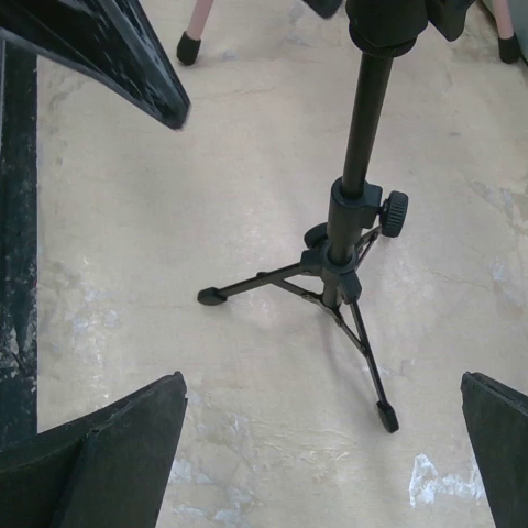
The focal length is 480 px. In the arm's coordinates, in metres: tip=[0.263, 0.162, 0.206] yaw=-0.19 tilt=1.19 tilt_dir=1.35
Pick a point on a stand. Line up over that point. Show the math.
Stand: at (350, 221)
Spot straight below the gripper: (306, 449)
Gap right in the picture ≈ 0.016 m
Gap up in the picture ≈ 0.091 m
Picture right, in the arm's axes = (cos(yaw), sin(yaw)) = (cos(-0.19), sin(-0.19)) = (0.982, -0.189)
Picture up, in the arm's axes = (-sin(yaw), cos(yaw)) = (0.189, 0.982)
Move = gap right · picture right + gap up · picture up = 0.016 · (0.982, -0.189) + 0.091 · (0.189, 0.982) = (0.033, 0.086) m
Goal = tip + move = (0.263, 0.162) + (0.033, 0.086) = (0.296, 0.248) m
Length of the move = √(0.033² + 0.086²) = 0.092 m
Lined up already (within 0.02 m)? 0.092 ≥ 0.02, so no
